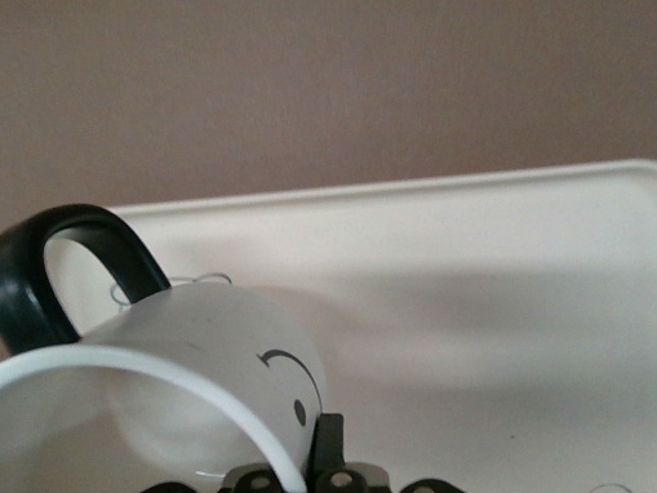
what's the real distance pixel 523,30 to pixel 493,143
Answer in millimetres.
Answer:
51 mm.
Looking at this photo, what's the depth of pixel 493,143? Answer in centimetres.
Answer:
22.4 cm.
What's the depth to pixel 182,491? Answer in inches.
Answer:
4.5 in.
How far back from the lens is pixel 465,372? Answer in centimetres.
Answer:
23.4 cm.
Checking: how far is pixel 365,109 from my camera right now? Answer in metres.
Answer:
0.226 m.
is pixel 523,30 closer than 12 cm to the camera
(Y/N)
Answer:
N.
